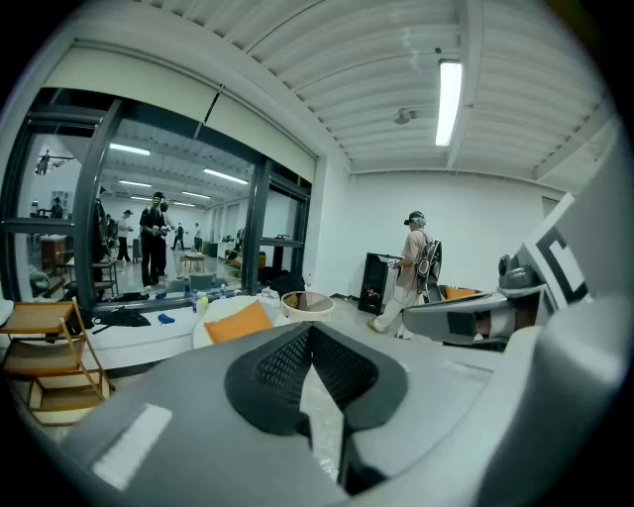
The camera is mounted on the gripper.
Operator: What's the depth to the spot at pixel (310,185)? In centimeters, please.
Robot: Estimated at 234.2 cm.
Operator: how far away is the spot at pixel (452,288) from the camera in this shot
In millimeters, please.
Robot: 1941 mm or so.
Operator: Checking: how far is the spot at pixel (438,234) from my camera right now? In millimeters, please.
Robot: Looks like 2178 mm.
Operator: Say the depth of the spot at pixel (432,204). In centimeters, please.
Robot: The spot at pixel (432,204) sits about 221.0 cm away.
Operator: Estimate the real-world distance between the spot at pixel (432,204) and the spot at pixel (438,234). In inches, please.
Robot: ~21.4 in
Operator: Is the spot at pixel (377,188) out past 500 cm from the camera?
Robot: no
